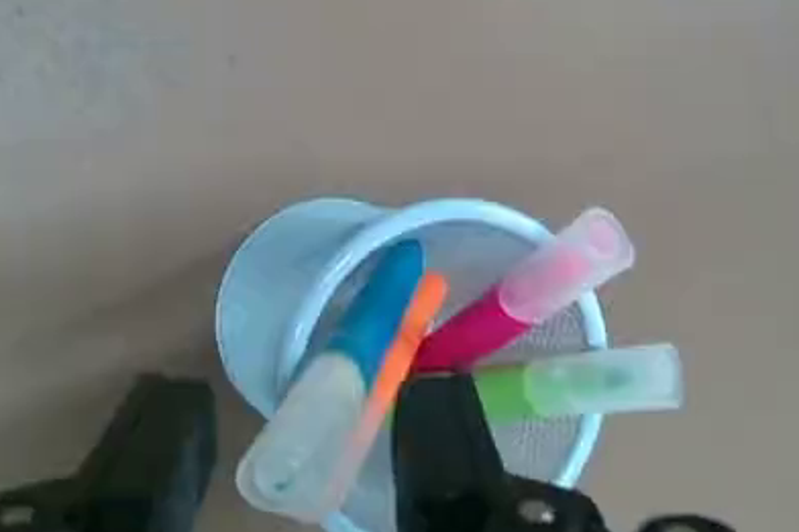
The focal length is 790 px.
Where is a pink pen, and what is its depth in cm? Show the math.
Pixel: (590, 253)
Endpoints: (504, 277), (535, 323)
Apparent size = √((535 − 504)² + (323 − 277)²) = 55 px
Actual size ≈ 1.4 cm
Distance = focal length × actual size / apparent size = 790 × 1.4 / 55 = 20.1 cm
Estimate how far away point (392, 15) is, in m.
0.29
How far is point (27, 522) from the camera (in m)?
0.10
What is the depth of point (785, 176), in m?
0.36
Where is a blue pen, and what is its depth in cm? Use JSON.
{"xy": [286, 469], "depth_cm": 15.0}
